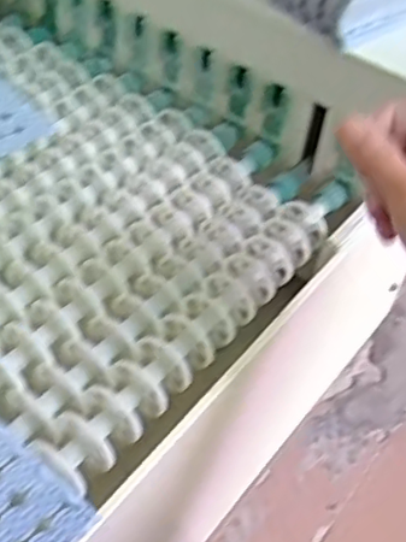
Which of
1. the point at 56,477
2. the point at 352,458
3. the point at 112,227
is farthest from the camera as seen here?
the point at 352,458

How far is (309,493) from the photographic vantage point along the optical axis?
1.354 metres

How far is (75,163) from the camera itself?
570 millimetres

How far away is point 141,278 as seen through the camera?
504 millimetres

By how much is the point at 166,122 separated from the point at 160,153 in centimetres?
4.8

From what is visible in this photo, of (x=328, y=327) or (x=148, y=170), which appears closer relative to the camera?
(x=148, y=170)

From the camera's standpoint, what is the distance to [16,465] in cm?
38.8

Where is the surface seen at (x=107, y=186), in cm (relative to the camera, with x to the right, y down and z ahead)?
(-7.1, -6.3, 55.9)

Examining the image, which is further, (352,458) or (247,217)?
(352,458)

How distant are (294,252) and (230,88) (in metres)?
0.160

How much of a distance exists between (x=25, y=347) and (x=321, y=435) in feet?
3.633

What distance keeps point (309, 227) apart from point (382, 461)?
1.078 m

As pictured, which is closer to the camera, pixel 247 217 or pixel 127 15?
pixel 247 217

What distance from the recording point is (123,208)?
0.546m

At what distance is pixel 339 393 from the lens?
1551mm

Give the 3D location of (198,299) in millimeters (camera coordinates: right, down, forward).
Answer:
(-3, 19, 491)

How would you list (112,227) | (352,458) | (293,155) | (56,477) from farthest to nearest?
(352,458) → (293,155) → (112,227) → (56,477)

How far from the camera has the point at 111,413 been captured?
43.1 centimetres

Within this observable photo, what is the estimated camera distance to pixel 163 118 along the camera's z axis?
0.624m

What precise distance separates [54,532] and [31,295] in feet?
0.558

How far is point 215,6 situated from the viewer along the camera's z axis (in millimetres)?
575

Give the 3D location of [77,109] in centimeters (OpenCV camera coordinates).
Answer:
(-10.3, -13.3, 61.9)

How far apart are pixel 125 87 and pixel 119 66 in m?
0.036
